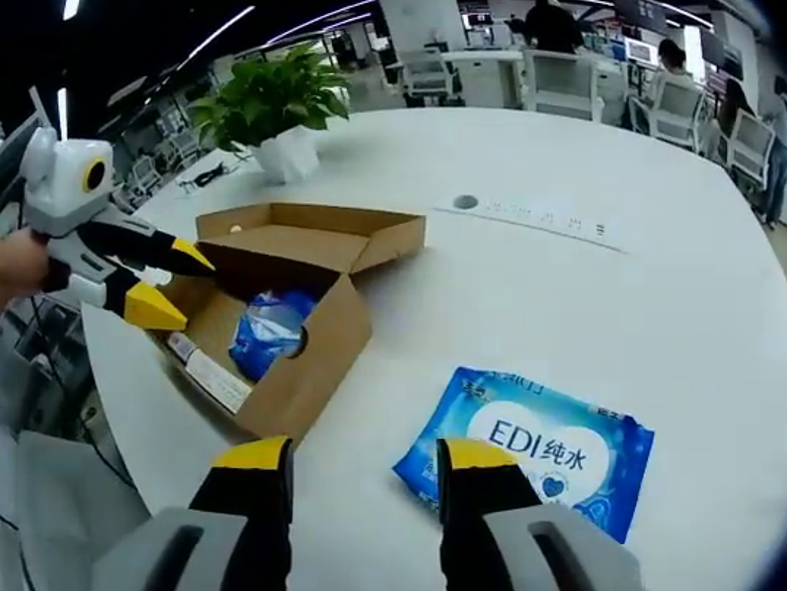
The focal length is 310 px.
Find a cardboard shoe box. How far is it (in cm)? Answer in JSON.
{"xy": [280, 247], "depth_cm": 35.0}
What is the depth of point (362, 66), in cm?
463.3
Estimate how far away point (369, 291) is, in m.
0.370
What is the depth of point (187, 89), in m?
4.391
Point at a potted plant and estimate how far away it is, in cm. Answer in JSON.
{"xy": [261, 111], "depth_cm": 49.0}
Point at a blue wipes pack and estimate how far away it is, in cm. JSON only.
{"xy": [266, 335], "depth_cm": 29.1}
